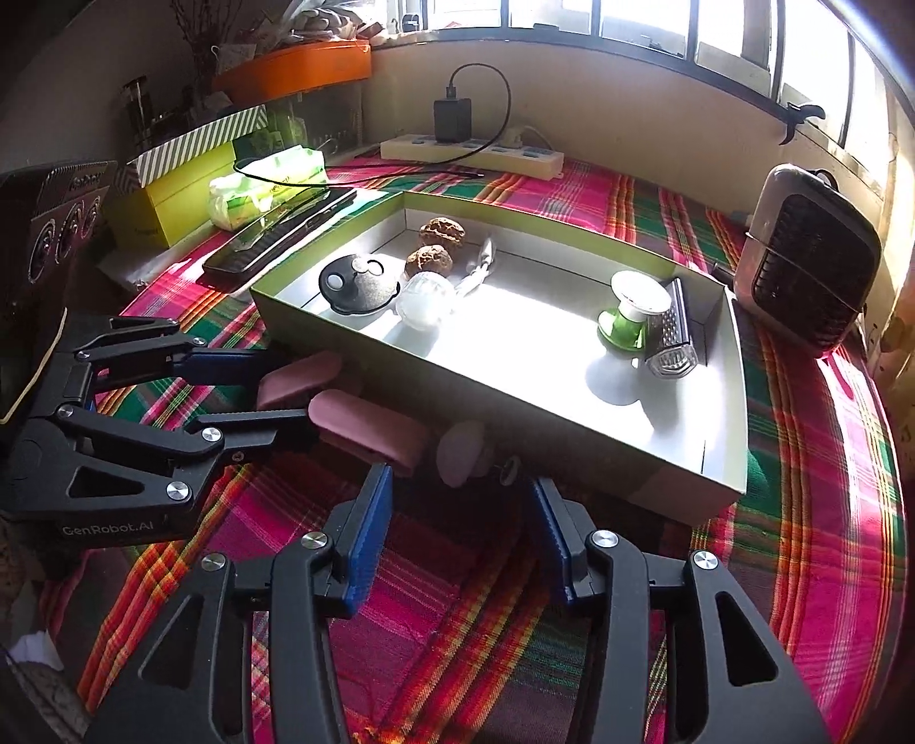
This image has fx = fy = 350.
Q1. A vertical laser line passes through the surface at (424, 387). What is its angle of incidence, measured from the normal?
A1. 90 deg.

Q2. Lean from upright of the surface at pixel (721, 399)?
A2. 1 deg.

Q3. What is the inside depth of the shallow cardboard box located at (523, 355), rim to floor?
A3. 1.4 in.

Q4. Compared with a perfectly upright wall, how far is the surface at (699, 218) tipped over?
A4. 90 deg.

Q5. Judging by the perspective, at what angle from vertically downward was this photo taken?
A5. 41 deg.

